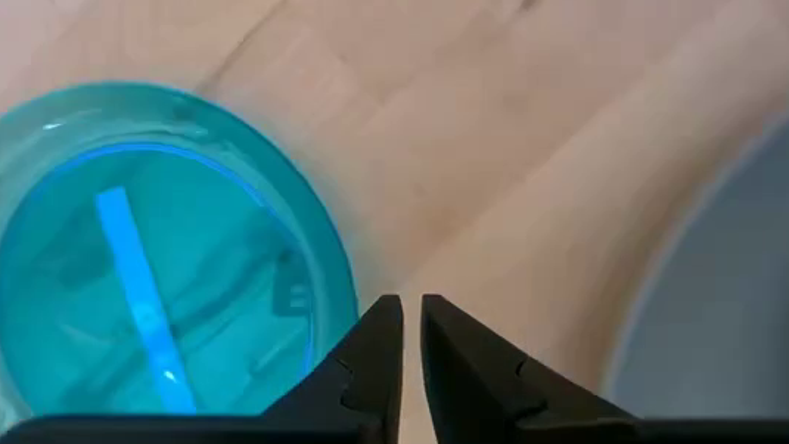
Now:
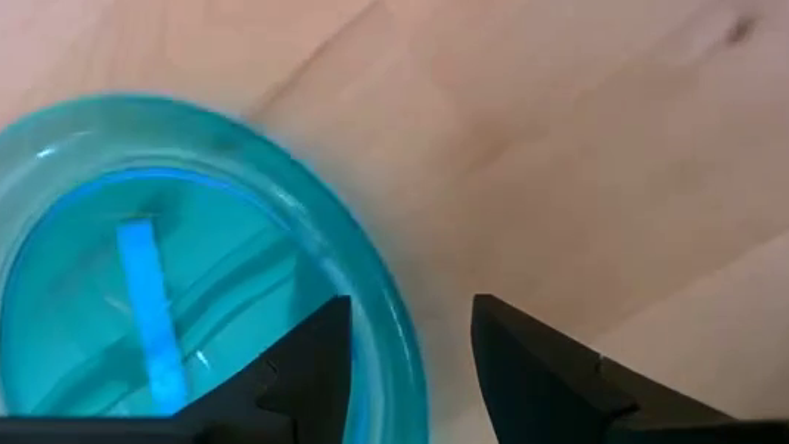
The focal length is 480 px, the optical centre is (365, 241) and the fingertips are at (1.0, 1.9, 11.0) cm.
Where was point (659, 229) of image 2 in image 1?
[501, 141]
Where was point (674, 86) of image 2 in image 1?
[496, 41]
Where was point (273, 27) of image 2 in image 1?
[208, 23]
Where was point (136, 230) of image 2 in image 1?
[112, 198]
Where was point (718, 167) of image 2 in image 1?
[532, 93]
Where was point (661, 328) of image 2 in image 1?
[511, 211]
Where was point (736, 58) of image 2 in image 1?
[531, 19]
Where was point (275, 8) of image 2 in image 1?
[207, 9]
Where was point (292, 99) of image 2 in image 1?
[229, 77]
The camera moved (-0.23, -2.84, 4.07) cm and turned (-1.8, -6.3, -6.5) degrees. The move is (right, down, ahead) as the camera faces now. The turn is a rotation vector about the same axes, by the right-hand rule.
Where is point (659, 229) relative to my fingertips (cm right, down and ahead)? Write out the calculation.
Match in image 1: (501, 141)
Lens distortion: small
Without the rotation = (501, 141) rotated by (1.8, 6.3, 6.5) degrees = (573, 141)
Disparity in y = 141 − 229 = -88 px
Pixels from centre = 141 − 241 = -100 px
Depth = (focal length × move down − pixels from centre × move ahead) / disparity = (480 × (-2.84) − (-100) × 4.07) / (-88) = (-1363.2 − (-407)) / (-88) = -956.2 / (-88) = 10.9 cm
Right of the camera = (x − centre x) × depth / focal length = (659 − 365) × 10.9 / 480 = 6.7 cm
Down from the camera = (y − centre y) × depth / focal length = (229 − 241) × 10.9 / 480 = -0.3 cm
From the fingertips = (right, down, depth) − fingertips = (6.7, -0.3, 10.9) − (1.0, 1.9, 11.0) = (5.7, -2.2, -0.1) cm
Is that point where the fingertips would close? no
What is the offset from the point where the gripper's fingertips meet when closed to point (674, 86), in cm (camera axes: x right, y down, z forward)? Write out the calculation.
Match in image 1: (496, 41)
Lens distortion: small
Without the rotation = (496, 41) rotated by (1.8, 6.3, 6.5) degrees = (581, 35)
Disparity in x = 581 − 674 = -93 px
Pixels from centre = 581 − 365 = 216 px
Depth = (focal length × move right − pixels from centre × move ahead) / disparity = (480 × (-0.23) − 216 × 4.07) / (-93) = (-110.4 − 879.12) / (-93) = -989.52 / (-93) = 10.6 cm
Right of the camera = (x − centre x) × depth / focal length = (674 − 365) × 10.6 / 480 = 6.8 cm
Down from the camera = (y − centre y) × depth / focal length = (86 − 241) × 10.6 / 480 = -3.4 cm
From the fingertips = (right, down, depth) − fingertips = (6.8, -3.4, 10.6) − (1.0, 1.9, 11.0) = (5.8, -5.3, -0.4) cm
Is that point where the fingertips would close? no
